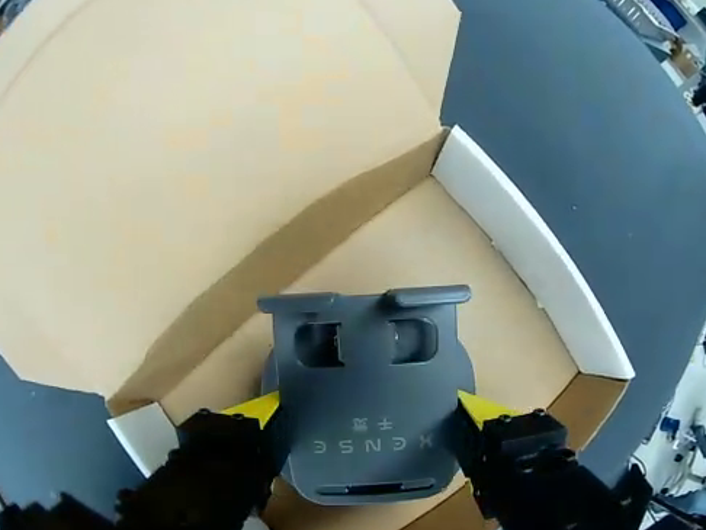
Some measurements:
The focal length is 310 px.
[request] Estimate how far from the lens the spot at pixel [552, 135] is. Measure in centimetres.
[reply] 15.0 centimetres
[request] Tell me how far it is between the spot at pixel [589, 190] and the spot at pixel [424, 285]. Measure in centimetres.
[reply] 12.7 centimetres
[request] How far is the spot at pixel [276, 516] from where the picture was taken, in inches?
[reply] 4.5 inches
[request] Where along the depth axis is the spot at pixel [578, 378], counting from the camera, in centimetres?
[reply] 12.2 centimetres
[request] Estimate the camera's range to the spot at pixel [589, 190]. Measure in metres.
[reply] 0.145 metres
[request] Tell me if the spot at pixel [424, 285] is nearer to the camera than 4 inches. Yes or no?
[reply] no
